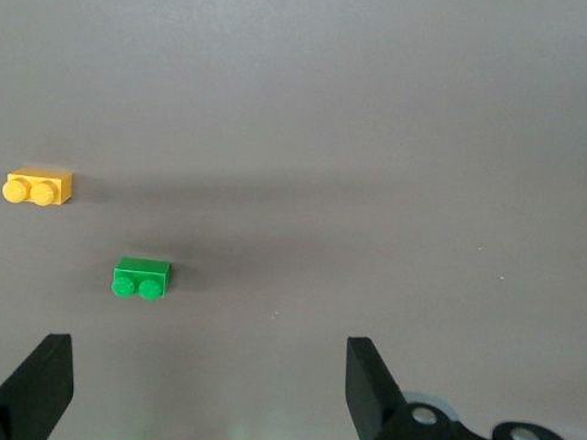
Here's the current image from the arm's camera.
If the green two-stud brick at column 141, row 278 drifted to the left in the image, would it gain clearance from the yellow block at column 40, row 187? -> no
Would a hand coming straight in from the right edge of the frame pass the yellow block at column 40, row 187's horizontal position before reaching the green two-stud brick at column 141, row 278's? -> no
Plotting raw top-origin pixel (x, y) centers on a standard y-up chart, which point sits nearer the chart's bottom, the green two-stud brick at column 141, row 278 or the yellow block at column 40, row 187? -> the yellow block
Reading the picture upward from its lower edge, which comes last, the yellow block at column 40, row 187 or the green two-stud brick at column 141, row 278? -> the yellow block
